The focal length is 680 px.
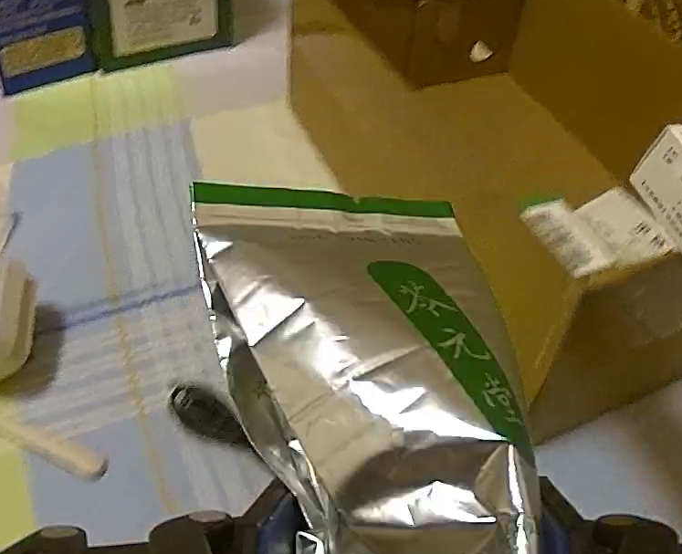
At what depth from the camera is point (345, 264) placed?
151 millimetres

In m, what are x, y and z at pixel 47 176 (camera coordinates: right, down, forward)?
(-0.220, -0.077, 0.471)

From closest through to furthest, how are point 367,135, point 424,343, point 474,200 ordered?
1. point 424,343
2. point 474,200
3. point 367,135

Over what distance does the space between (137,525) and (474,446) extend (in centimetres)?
23.3

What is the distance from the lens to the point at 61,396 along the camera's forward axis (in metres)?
0.349

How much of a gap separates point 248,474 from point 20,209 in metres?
0.264

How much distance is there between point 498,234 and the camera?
28.4cm

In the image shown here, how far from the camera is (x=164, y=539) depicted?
0.092m

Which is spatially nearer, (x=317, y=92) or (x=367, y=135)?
(x=367, y=135)

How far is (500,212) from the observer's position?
277 mm

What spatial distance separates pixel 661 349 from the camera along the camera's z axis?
31.7 cm

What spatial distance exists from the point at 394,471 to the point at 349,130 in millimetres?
326

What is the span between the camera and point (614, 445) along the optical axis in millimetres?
336

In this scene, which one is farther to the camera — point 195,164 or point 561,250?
point 195,164

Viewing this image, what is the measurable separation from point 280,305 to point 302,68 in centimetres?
37.5

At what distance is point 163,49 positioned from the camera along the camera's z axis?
1.880 feet

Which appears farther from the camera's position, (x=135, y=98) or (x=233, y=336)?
(x=135, y=98)

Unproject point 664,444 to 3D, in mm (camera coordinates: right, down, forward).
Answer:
(177, 91, 337)

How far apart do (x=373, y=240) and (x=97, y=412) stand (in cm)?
24.5

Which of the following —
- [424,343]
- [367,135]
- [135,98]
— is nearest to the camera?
[424,343]

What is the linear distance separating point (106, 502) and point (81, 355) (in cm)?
9.4

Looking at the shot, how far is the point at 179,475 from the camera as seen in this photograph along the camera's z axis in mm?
320

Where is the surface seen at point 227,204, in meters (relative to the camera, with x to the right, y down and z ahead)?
(-0.027, -0.017, 0.158)
